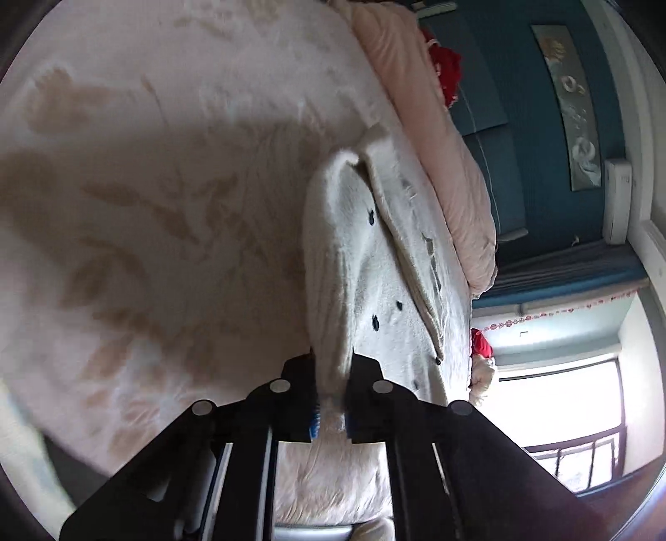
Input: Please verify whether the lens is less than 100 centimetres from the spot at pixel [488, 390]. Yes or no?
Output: no
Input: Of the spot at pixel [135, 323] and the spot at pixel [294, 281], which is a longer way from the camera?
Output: the spot at pixel [294, 281]
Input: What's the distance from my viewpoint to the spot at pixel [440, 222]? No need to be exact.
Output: 93 centimetres
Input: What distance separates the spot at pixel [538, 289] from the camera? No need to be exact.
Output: 160 centimetres
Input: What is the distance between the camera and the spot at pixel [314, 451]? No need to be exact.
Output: 20 centimetres
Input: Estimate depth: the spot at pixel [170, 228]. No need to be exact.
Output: 13 centimetres
